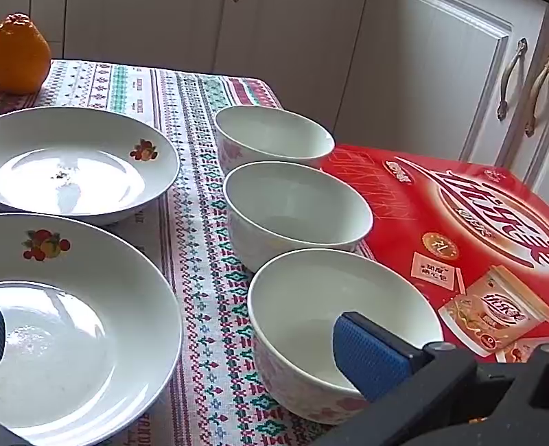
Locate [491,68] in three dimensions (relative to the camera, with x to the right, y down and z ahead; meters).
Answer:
(0.400, -0.264, 0.835)

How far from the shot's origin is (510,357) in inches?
14.88

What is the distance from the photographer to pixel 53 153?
0.434 meters

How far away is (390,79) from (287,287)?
0.991 meters

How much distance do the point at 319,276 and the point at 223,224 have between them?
0.124 m

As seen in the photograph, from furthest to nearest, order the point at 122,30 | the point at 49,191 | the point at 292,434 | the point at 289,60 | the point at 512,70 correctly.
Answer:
the point at 289,60, the point at 122,30, the point at 512,70, the point at 49,191, the point at 292,434

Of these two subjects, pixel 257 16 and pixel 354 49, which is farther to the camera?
pixel 354 49

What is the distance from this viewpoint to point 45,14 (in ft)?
3.448

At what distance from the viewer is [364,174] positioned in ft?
1.858

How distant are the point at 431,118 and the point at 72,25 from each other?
850 millimetres

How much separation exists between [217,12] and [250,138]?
0.818 m

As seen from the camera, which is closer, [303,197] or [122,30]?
[303,197]

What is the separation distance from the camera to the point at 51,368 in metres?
0.251

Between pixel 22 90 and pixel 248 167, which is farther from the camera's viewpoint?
pixel 22 90

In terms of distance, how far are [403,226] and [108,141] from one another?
0.973ft

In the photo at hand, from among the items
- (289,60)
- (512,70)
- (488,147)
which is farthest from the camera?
(289,60)

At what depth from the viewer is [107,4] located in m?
1.085

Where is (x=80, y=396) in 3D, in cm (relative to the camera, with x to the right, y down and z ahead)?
(-9.6, 9.1, 23.9)

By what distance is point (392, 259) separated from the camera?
17.64 inches

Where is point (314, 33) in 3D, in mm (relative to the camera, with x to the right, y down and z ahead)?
(118, -489, 1277)

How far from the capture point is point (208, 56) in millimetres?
1237

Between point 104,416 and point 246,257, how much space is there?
15.4 centimetres

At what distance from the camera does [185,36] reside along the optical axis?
46.94 inches
